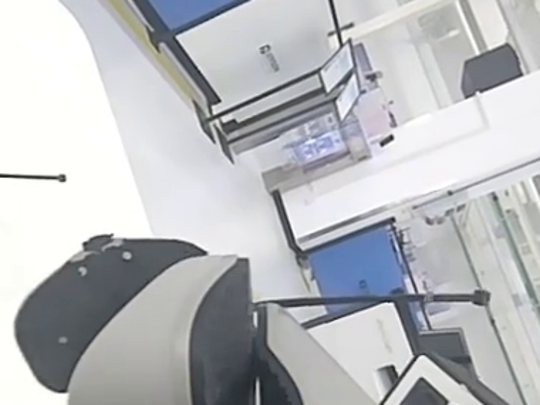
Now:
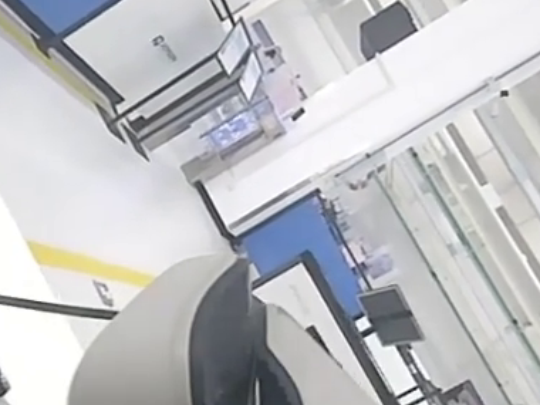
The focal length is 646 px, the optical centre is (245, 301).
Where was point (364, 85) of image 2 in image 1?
[458, 123]
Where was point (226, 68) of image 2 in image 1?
[326, 86]
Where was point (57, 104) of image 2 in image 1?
[160, 98]
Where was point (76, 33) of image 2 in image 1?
[188, 31]
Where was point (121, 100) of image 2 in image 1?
[217, 101]
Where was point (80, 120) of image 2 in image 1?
[178, 115]
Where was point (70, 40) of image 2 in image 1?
[181, 37]
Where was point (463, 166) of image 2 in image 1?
out of view
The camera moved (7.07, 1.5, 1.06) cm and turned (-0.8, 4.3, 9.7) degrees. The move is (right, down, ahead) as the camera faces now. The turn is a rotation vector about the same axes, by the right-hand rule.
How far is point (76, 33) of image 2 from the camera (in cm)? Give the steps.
Same point in image 1: (188, 31)
Lens distortion: small
Without the rotation = (188, 31) rotated by (0.8, -4.3, -9.7) degrees = (92, 35)
Disparity in x = 92 - 76 = 16 px
Pixels from centre = 92 - 245 = -153 px
Depth = (focal length * move right - pixels from centre * move ahead) / disparity = (646 * 7.07 - (-153) * 1.06) / 16 = (4567.22 - (-162.18)) / 16 = 4729.4 / 16 = 295.6 cm
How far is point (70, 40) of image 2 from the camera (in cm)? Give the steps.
Same point in image 1: (181, 37)
Lens distortion: small
Without the rotation = (181, 37) rotated by (0.8, -4.3, -9.7) degrees = (86, 42)
Disparity in x = 86 - 70 = 16 px
Pixels from centre = 86 - 245 = -159 px
Depth = (focal length * move right - pixels from centre * move ahead) / disparity = (646 * 7.07 - (-159) * 1.06) / 16 = (4567.22 - (-168.54)) / 16 = 4735.76 / 16 = 296.0 cm
